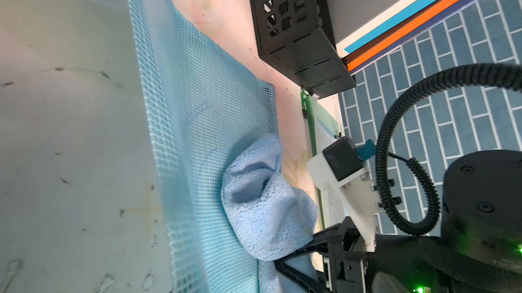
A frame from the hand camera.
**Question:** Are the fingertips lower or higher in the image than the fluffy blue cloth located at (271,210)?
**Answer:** The fingertips are lower in the image.

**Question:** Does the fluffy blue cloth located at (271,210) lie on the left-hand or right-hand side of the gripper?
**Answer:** Left, as far as I can tell.

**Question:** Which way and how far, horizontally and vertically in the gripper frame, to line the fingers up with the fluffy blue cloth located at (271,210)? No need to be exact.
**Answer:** Go 0.01 m left and 0.05 m down.

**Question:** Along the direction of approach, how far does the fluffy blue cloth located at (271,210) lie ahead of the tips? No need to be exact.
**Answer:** 0.10 m or so.

